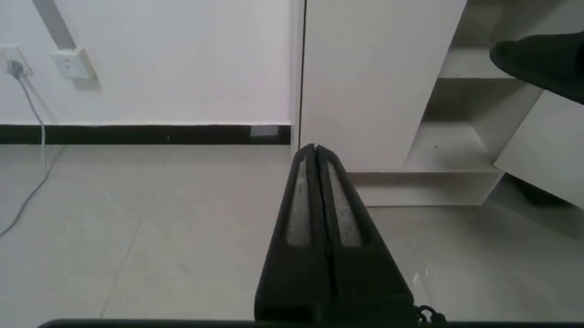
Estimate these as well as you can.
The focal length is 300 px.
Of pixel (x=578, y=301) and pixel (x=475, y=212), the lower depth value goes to pixel (x=578, y=301).
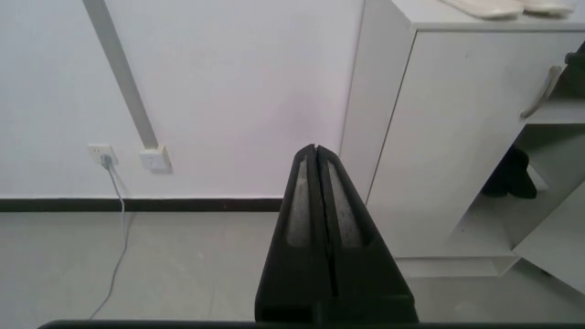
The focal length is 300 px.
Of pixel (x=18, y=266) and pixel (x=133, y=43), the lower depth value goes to pixel (x=133, y=43).
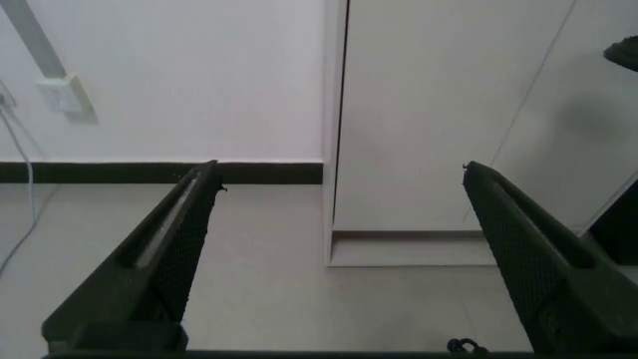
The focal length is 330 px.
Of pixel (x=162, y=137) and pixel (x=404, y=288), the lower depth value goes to pixel (x=404, y=288).
